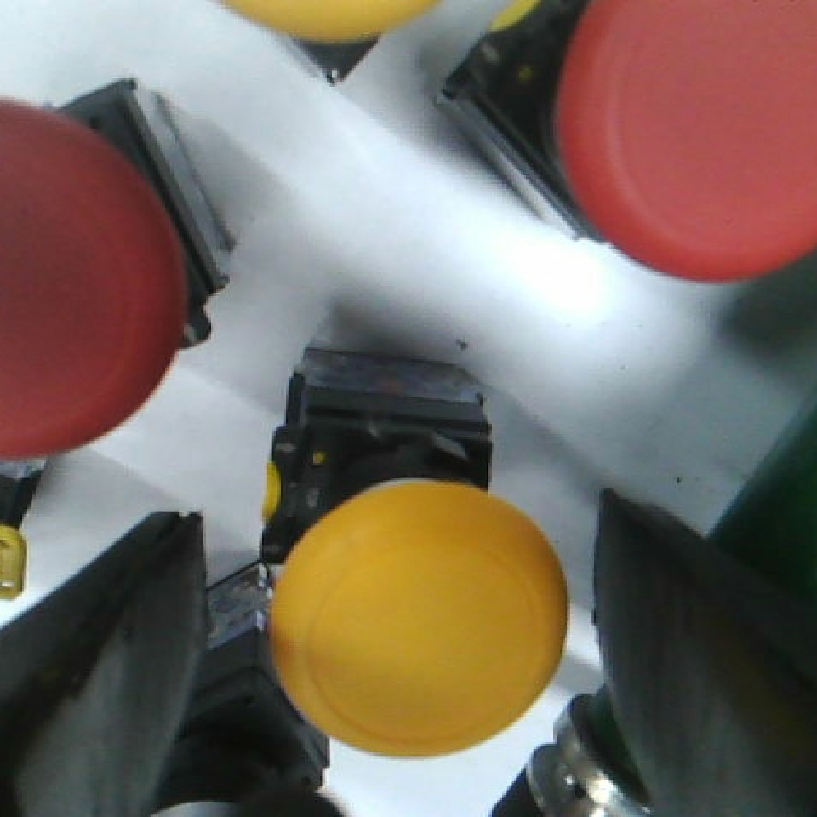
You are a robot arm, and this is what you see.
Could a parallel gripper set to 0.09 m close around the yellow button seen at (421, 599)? Yes.
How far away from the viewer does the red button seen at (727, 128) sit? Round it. Approx. 9 cm.
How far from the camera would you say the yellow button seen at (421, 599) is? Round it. Approx. 10 cm.
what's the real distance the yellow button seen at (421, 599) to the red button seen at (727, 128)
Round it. Approx. 6 cm.
